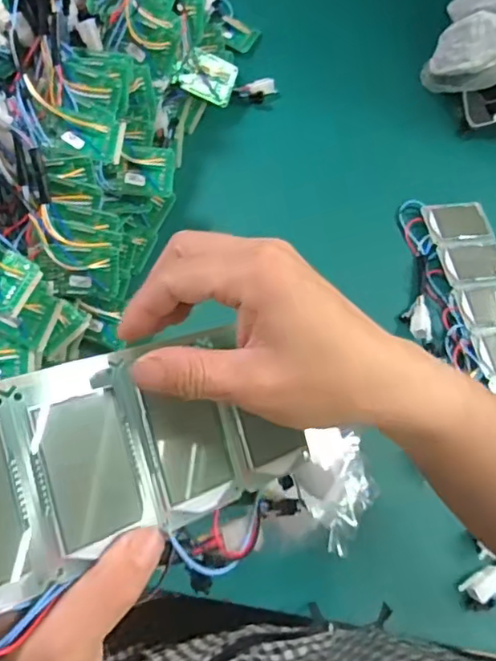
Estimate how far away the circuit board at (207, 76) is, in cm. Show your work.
Endpoints: (184, 66), (234, 88)
Actual size ≈ 6.2 cm
Size in pixels = sqrt((234 - 184)^2 + (88 - 66)^2) = 55 px
Focal length ≈ 570 px
Depth = focal length * actual size / size in pixels = 570 * 6.2 / 55 = 64.3 cm
